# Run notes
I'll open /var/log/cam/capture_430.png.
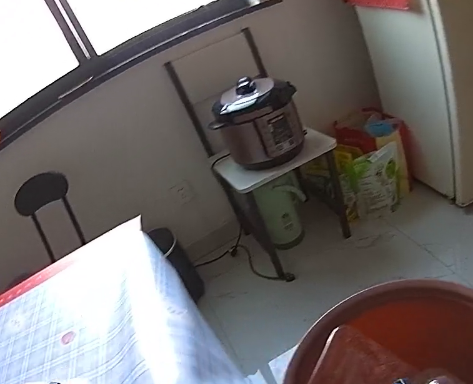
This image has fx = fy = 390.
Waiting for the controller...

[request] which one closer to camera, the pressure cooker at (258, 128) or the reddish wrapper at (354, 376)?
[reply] reddish wrapper
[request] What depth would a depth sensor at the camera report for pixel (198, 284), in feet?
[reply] 5.1
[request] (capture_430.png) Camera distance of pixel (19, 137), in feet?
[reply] 4.2
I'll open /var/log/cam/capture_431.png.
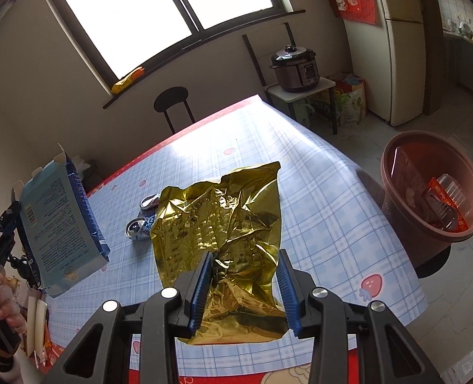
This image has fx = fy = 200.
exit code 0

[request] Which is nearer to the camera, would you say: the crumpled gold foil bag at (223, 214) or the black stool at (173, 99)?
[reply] crumpled gold foil bag
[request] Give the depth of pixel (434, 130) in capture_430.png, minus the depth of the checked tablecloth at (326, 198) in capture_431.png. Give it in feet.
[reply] 3.6
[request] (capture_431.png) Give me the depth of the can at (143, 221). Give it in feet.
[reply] 1.3
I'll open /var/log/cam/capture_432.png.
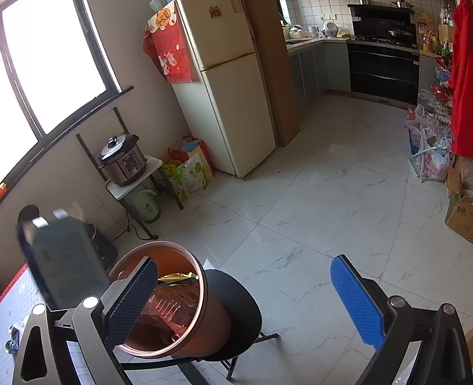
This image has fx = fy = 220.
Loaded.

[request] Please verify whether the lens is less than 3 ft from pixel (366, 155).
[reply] no
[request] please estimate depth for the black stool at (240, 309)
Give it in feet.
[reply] 1.8
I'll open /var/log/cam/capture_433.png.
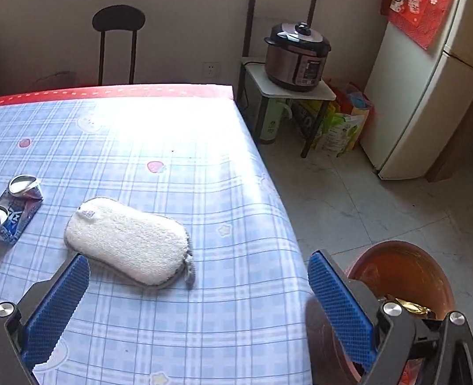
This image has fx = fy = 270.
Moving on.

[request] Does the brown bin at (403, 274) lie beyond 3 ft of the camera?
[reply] no
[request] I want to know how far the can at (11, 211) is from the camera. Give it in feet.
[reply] 1.0
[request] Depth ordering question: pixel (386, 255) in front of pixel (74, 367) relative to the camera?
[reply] no
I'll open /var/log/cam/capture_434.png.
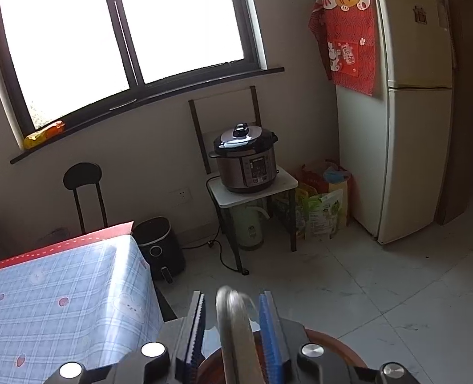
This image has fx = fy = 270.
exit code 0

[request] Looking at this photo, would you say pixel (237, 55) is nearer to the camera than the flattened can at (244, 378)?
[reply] no
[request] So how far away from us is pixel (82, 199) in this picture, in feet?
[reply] 4.5
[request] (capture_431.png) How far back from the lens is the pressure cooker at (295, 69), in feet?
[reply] 3.2
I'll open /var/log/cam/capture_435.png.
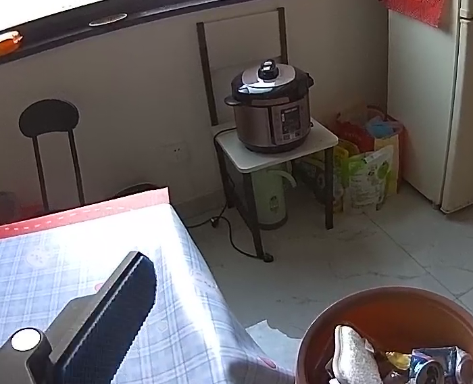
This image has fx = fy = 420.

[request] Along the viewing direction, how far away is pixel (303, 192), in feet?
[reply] 6.3
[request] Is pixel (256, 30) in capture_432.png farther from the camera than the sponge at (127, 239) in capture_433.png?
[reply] yes
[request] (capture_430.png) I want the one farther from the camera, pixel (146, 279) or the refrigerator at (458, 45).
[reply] refrigerator at (458, 45)
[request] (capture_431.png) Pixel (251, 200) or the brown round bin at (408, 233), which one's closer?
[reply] pixel (251, 200)
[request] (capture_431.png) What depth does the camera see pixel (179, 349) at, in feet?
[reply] 0.7
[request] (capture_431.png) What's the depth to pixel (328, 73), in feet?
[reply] 4.6
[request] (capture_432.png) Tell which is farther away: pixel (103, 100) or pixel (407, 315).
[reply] pixel (103, 100)
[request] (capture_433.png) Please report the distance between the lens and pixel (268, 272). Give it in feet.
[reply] 0.9
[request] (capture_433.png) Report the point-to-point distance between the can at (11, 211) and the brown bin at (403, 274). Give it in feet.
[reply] 2.1
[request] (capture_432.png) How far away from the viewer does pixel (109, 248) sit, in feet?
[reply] 4.4
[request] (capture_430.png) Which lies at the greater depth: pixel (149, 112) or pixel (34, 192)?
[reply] pixel (149, 112)
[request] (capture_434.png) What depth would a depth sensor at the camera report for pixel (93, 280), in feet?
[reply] 1.6
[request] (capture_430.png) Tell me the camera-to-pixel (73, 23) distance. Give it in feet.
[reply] 4.4
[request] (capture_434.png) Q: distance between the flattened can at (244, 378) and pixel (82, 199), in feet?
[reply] 5.1
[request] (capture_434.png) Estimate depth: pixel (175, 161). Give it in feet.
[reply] 4.9
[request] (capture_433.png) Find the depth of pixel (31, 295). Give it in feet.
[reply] 0.2
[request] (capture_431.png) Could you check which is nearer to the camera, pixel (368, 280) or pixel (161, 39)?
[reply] pixel (368, 280)
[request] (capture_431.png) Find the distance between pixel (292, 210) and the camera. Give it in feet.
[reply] 0.9
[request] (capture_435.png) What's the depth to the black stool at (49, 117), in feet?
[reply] 4.3
